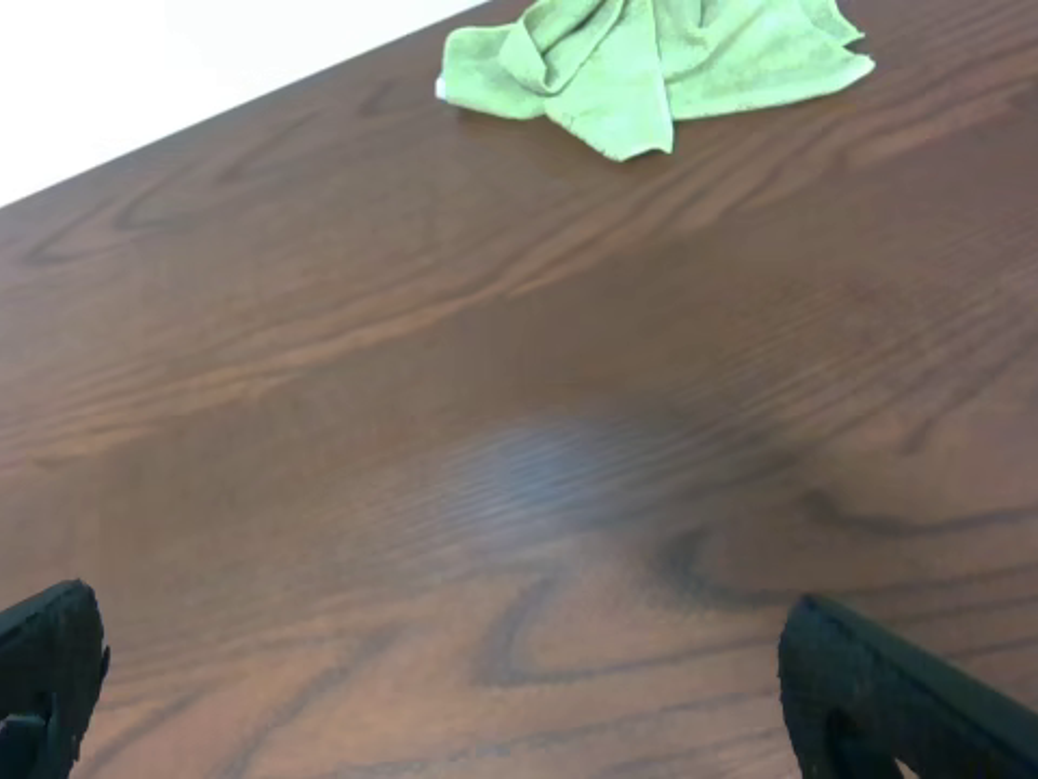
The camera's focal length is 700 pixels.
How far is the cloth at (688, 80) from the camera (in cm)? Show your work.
Real size ≈ 28.8 cm
Edges: (442, 80), (857, 80)
Size in the image = 857 - 442 = 415 px
Depth = focal length · real size / size in the image = 700 · 28.8 / 415 = 48.6 cm
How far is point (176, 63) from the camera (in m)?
0.646
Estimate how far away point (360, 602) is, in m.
0.366
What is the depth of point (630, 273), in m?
0.431
